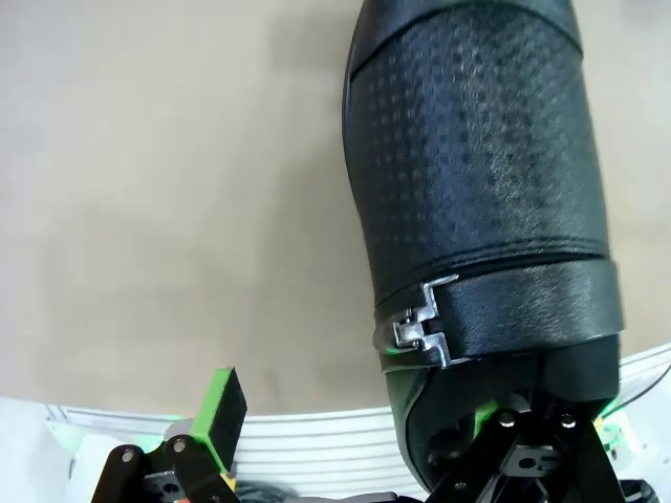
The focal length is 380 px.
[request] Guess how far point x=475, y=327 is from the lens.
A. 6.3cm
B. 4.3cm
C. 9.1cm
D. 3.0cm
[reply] C
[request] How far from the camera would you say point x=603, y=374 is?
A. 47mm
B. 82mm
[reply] B
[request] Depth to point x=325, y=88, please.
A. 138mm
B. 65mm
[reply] A
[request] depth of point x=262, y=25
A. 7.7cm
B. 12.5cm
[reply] B
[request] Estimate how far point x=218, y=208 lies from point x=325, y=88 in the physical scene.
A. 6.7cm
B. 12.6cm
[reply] A
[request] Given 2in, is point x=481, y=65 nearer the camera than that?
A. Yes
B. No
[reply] B
